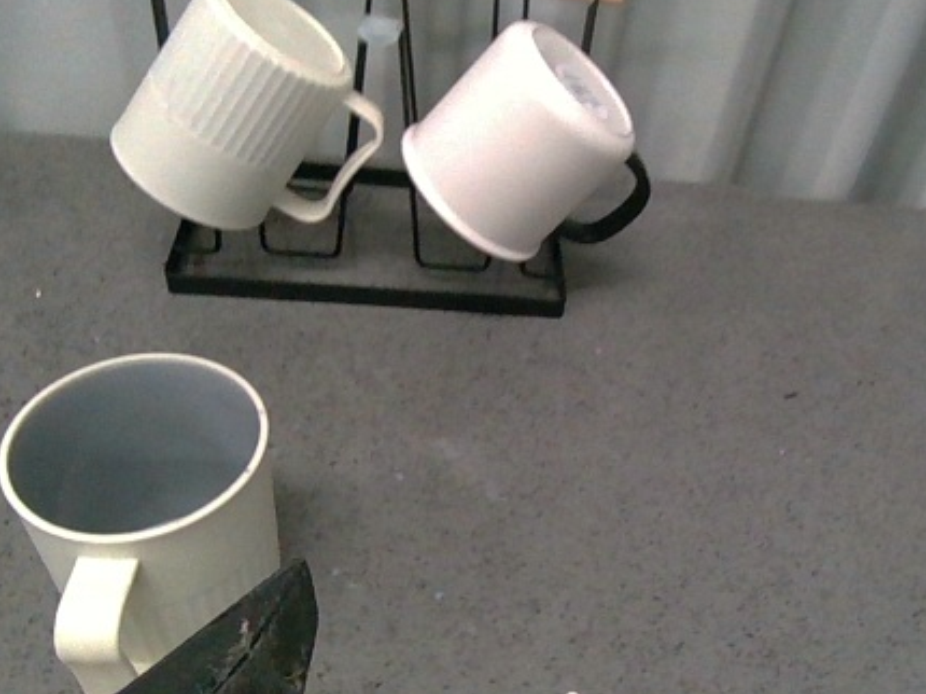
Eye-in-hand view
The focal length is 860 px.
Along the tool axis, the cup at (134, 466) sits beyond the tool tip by 8 in.
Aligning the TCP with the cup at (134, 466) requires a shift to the left.
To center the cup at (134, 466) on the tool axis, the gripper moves 7 in left and 5 in down.
